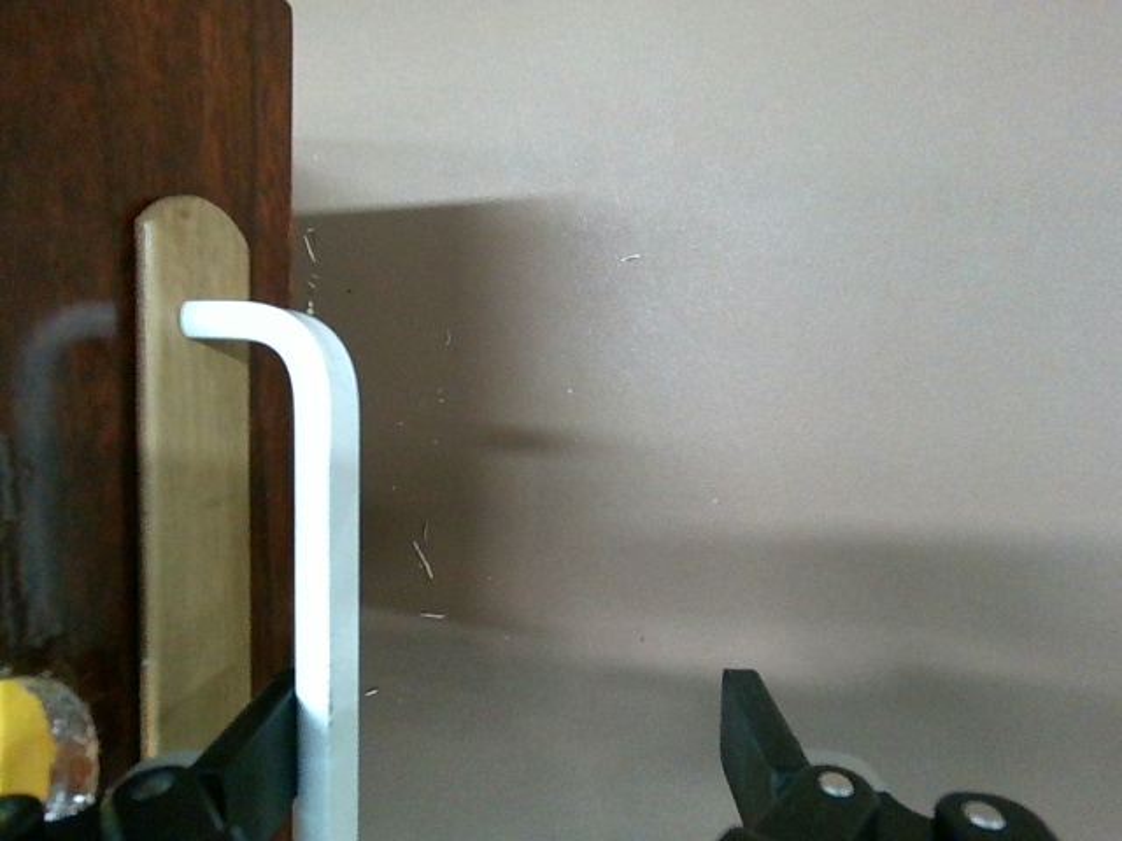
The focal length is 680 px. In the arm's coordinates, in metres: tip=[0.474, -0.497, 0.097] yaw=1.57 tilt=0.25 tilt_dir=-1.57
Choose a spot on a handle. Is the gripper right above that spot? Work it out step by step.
Handle: at (326, 526)
Where the gripper would land: (607, 561)
Offset right in the picture ≈ -0.025 m
Offset up in the picture ≈ 0.047 m
Picture right, in the arm's axes = (cos(yaw), sin(yaw)) = (cos(1.57), sin(1.57)) = (0.001, 1.000)
Picture up, in the arm's axes = (-sin(yaw), cos(yaw)) = (-1.000, 0.001)
Move = offset right * picture right + offset up * picture up = -0.025 * (0.001, 1.000) + 0.047 * (-1.000, 0.001) = (-0.047, -0.025) m
Target = tip + move = (0.474, -0.497) + (-0.047, -0.025) = (0.427, -0.522) m
Distance to move = sqrt((-0.047)^2 + (-0.025)^2) = 0.053 m
Lined up (within 0.02 m)? 0.053 >= 0.02, so no
